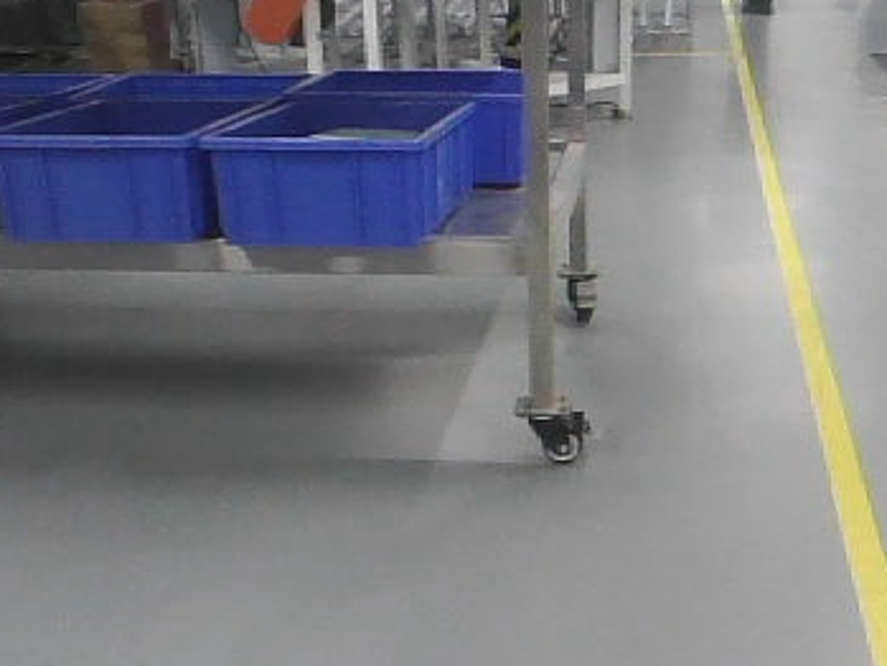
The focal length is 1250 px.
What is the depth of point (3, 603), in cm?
180.5
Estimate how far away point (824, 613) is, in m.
1.724
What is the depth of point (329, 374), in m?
2.654
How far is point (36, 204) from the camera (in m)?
2.049
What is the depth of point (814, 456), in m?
2.193
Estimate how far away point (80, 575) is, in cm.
191.7
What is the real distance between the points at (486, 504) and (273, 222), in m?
0.584
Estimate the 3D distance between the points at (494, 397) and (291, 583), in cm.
72.1
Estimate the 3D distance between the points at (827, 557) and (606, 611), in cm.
35.6
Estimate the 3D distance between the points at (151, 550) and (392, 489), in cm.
39.5
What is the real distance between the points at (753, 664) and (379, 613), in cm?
52.4
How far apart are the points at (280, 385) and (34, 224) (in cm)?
66.0
